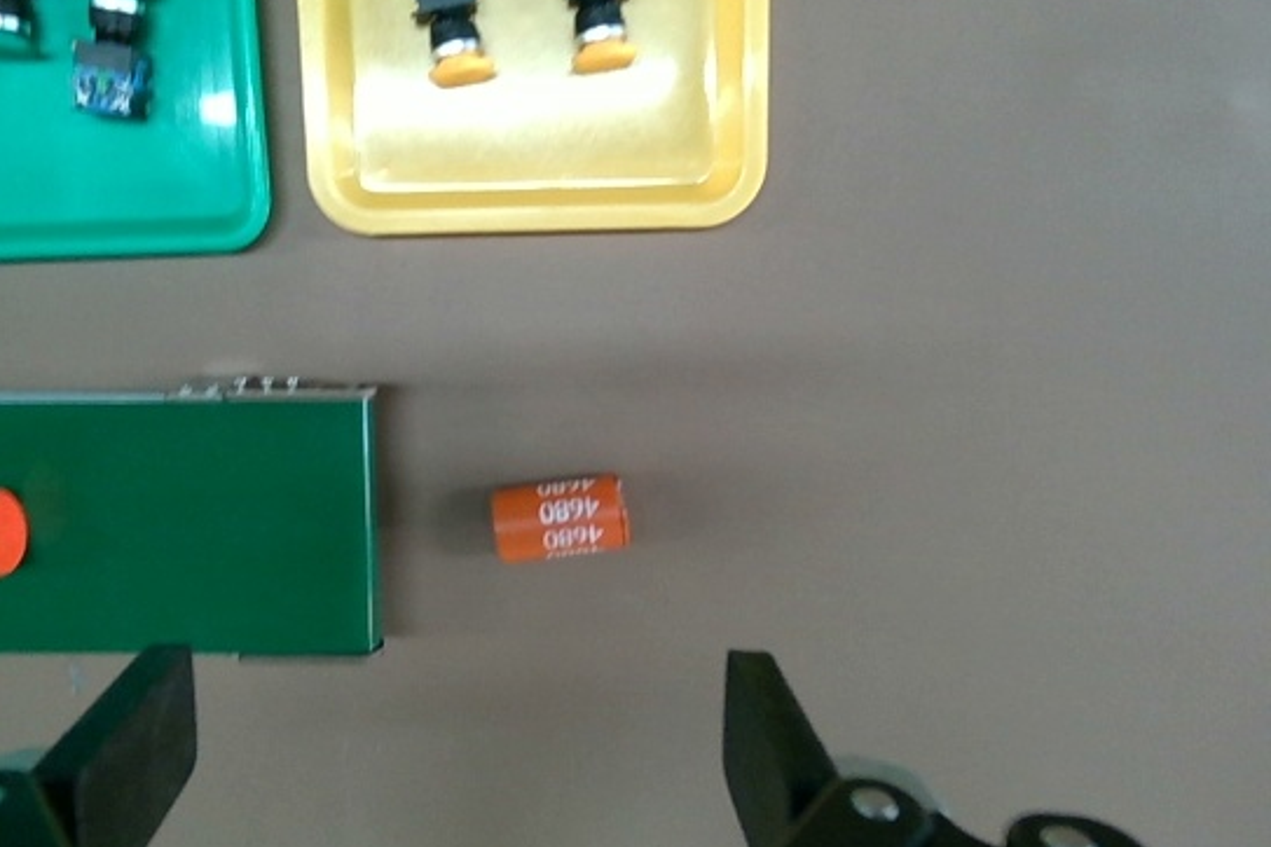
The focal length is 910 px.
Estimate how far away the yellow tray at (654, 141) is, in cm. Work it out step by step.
True size ≈ 26.8 cm
Edge pixels: (300, 5), (768, 5)
Size in the image = 768 − 300 = 468 px
Distance = focal length × true size ÷ size in the image = 910 × 26.8 ÷ 468 = 52.1 cm
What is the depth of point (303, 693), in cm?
59.7
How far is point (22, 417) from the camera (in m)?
0.501
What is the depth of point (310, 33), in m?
0.520
